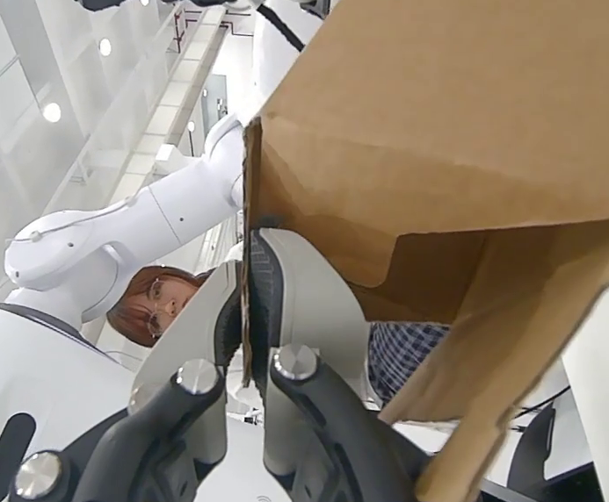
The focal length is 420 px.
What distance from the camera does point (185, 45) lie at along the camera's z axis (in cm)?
661.5

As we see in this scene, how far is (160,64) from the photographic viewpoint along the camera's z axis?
6229 mm

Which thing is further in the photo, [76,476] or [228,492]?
[228,492]

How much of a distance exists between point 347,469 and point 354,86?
0.080 metres

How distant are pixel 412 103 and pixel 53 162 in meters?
5.569

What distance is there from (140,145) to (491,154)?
6524 millimetres

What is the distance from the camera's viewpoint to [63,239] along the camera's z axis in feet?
1.528

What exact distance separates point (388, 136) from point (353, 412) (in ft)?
0.188

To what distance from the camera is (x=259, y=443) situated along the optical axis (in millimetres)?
402

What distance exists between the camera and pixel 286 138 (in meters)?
0.101

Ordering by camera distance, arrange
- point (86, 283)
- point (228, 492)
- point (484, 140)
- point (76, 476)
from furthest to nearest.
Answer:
point (86, 283)
point (228, 492)
point (484, 140)
point (76, 476)

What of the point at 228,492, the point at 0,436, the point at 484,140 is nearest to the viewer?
the point at 484,140

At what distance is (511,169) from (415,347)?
0.690 meters

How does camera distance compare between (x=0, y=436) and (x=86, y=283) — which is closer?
(x=0, y=436)

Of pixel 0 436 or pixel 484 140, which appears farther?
pixel 0 436

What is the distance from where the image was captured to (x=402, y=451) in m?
0.076

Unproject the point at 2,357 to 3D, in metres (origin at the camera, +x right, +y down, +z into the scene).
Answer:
(-0.263, 0.093, 0.333)

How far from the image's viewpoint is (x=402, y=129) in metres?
0.093

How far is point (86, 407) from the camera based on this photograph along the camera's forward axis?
349 millimetres

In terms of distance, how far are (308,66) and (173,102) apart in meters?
6.832

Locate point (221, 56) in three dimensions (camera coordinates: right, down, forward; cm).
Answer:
(-132.8, -306.9, 654.8)

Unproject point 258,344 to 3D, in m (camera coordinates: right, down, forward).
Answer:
(-0.013, 0.026, 0.112)

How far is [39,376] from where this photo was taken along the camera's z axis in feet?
1.117
